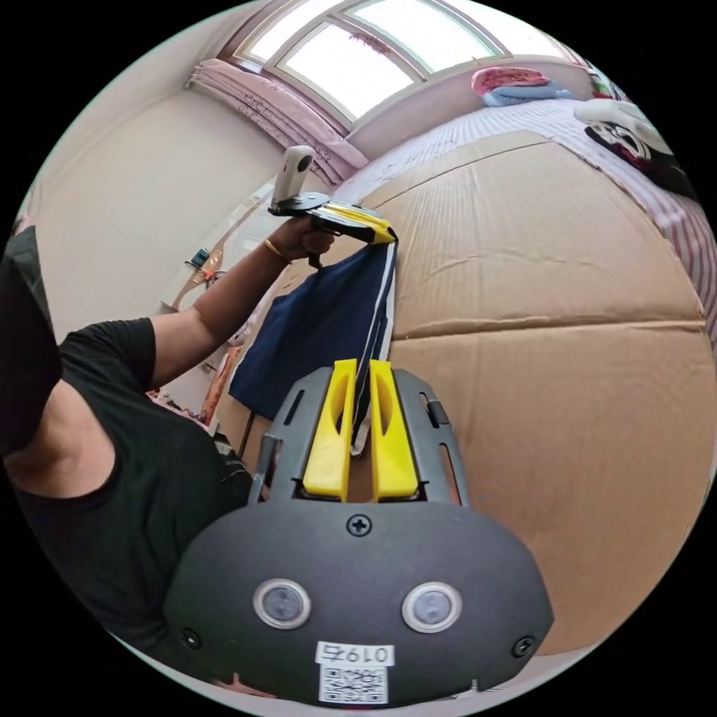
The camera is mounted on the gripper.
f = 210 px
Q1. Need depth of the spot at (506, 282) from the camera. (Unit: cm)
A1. I'd estimate 27.0 cm.

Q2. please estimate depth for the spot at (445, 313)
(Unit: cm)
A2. I'd estimate 33.1 cm.

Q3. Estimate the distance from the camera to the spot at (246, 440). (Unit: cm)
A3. Approximately 69.4 cm.

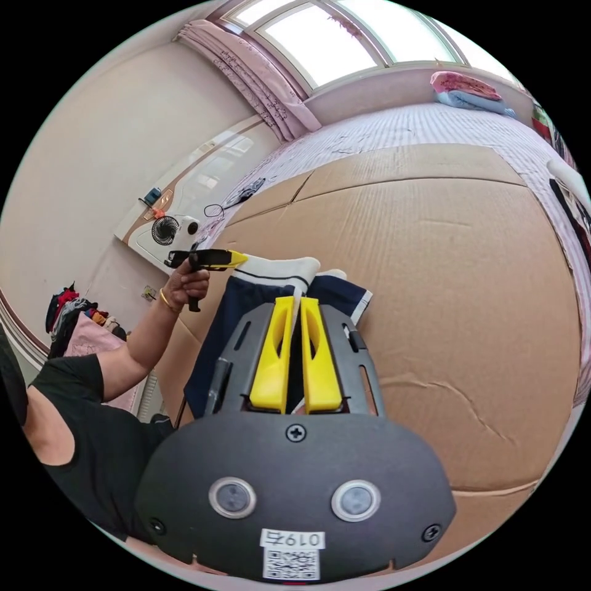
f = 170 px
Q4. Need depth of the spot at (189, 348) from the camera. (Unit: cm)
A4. I'd estimate 70.6 cm.

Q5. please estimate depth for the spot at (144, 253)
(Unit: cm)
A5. I'd estimate 165.9 cm.

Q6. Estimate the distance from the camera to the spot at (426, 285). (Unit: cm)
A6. Approximately 28.6 cm.

